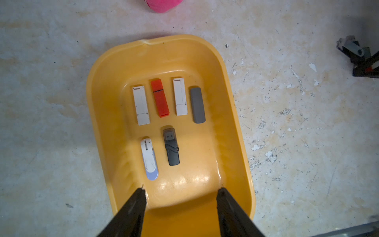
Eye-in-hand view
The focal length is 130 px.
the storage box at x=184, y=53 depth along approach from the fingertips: 5.4 inches
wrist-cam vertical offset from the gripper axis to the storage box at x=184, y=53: Up: 3.2 inches
